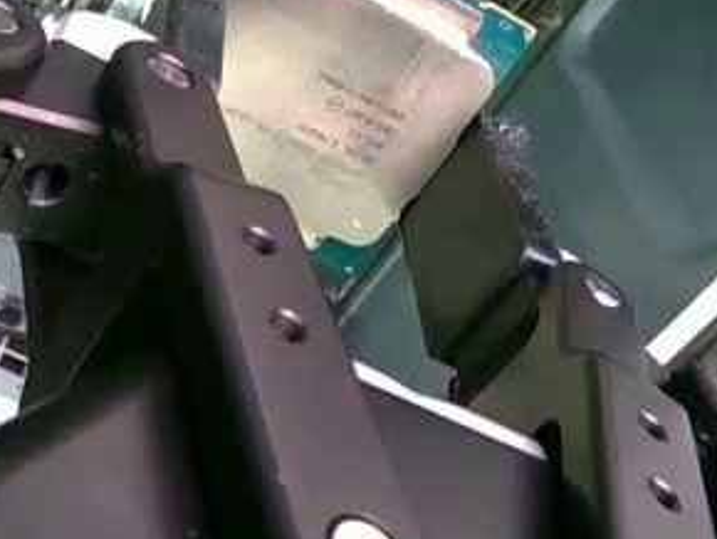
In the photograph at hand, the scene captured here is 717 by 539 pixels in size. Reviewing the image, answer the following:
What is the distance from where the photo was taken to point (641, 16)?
0.30m

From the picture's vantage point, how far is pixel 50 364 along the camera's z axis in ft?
0.32

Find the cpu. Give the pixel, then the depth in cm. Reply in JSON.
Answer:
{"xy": [342, 102], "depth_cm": 14.5}

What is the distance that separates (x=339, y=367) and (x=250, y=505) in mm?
17

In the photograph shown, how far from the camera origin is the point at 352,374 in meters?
0.08

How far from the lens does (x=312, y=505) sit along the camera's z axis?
0.07 metres

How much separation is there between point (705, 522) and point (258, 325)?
0.04 meters

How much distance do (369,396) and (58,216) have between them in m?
0.04

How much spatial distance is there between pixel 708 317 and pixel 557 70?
0.14 meters

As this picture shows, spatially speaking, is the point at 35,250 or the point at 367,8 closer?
the point at 35,250

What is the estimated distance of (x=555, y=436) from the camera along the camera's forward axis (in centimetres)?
10.2

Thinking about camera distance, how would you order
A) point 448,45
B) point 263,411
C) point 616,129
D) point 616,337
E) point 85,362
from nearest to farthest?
point 263,411 → point 85,362 → point 616,337 → point 448,45 → point 616,129

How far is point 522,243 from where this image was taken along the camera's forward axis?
0.13 meters

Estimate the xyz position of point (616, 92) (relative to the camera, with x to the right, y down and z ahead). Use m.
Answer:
(0.075, -0.052, 0.292)

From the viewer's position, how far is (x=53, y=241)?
105 millimetres

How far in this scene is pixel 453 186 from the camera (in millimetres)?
149

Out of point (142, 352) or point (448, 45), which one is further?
point (448, 45)

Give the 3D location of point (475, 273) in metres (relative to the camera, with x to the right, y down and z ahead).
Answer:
(0.016, 0.000, 0.138)
